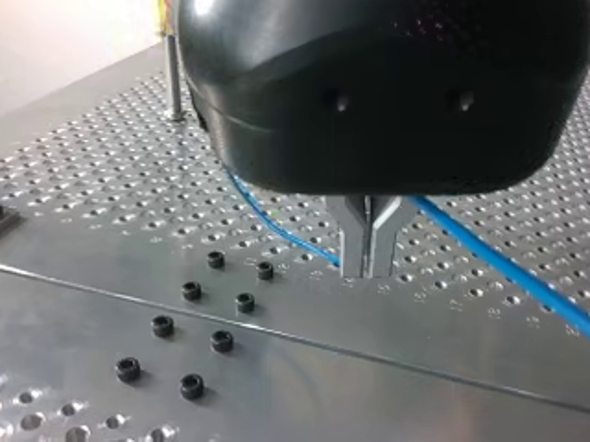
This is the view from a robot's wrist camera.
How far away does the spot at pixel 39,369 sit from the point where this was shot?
24.9 centimeters
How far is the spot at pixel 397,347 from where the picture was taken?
27.0 centimeters
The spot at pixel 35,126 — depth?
47.8 centimeters
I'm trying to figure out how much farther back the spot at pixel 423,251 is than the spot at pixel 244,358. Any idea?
8.5 centimeters
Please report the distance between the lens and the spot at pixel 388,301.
30.0 centimeters
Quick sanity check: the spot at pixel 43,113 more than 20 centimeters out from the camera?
yes
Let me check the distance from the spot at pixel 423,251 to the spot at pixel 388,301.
5.9 centimeters
